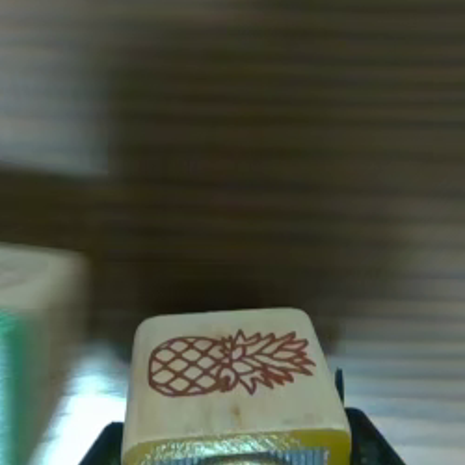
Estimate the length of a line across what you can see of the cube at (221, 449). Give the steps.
Real size: about 3.0 cm
Edges: (121, 453), (348, 446)
Size in pixels = sqrt((348 - 121)^2 + (453 - 446)^2) = 227 px
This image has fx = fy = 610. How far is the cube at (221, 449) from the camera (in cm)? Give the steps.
Distance from the camera = focal length * real size / size in pixels = 610 * 3.0 / 227 = 8.1 cm
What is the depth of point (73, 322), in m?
0.109
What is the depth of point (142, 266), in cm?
10.8
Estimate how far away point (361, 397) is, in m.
0.115
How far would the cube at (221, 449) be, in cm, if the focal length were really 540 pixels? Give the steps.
Distance from the camera = focal length * real size / size in pixels = 540 * 3.0 / 227 = 7.1 cm
